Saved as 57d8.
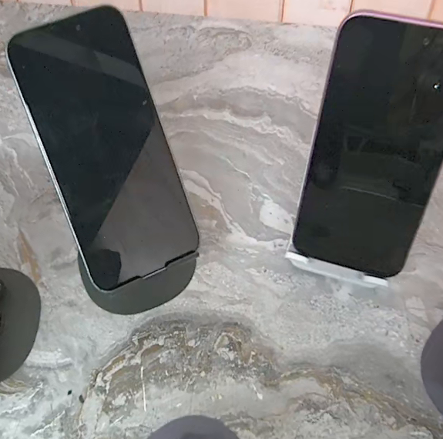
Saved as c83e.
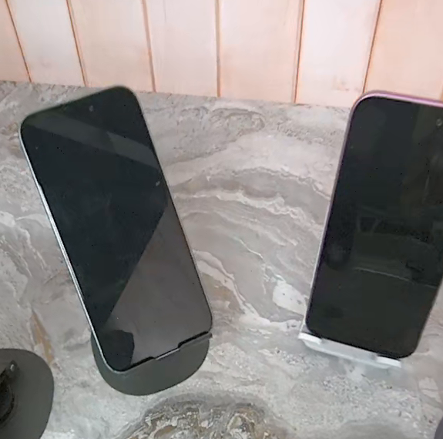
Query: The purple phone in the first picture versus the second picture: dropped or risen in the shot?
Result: risen
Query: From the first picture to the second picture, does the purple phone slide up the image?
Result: no
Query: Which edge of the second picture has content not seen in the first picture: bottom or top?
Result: top
